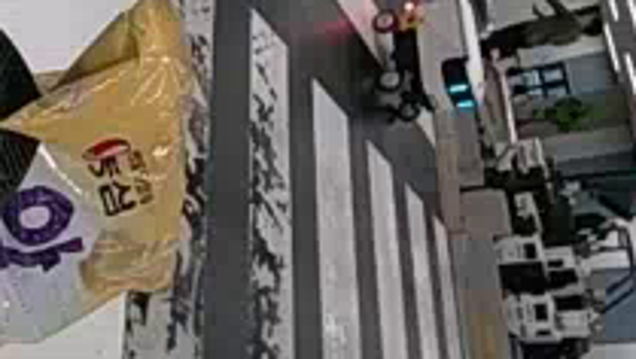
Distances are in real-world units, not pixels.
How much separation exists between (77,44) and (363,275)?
11.068 ft

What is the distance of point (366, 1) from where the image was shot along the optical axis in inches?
200.92

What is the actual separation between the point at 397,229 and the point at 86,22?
4.244m

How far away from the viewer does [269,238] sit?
2749mm

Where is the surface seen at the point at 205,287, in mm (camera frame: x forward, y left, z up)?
(2200, 378, -355)

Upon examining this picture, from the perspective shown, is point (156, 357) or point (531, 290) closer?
point (156, 357)

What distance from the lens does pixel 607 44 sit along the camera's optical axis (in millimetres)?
14698

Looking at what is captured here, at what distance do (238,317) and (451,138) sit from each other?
193.56 inches

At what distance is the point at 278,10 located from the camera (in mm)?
3245

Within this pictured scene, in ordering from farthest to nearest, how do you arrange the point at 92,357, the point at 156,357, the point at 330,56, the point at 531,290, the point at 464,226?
the point at 531,290 > the point at 464,226 > the point at 330,56 > the point at 156,357 > the point at 92,357

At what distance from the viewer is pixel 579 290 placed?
30.738 ft

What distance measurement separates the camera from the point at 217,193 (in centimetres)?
238.9

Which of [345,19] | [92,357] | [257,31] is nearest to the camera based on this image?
[92,357]

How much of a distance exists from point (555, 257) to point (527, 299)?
3.838 ft

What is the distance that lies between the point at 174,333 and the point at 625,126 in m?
14.070

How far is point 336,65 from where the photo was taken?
13.261 ft

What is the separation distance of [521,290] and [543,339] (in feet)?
2.059

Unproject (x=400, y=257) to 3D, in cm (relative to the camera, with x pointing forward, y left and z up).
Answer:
(467.8, -54.0, -51.8)

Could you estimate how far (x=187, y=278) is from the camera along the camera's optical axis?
6.927 feet

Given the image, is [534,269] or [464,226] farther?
[534,269]

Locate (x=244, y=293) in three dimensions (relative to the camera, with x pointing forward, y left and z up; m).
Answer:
(2.464, 0.276, -0.415)

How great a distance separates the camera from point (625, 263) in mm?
13991

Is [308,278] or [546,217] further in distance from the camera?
[546,217]
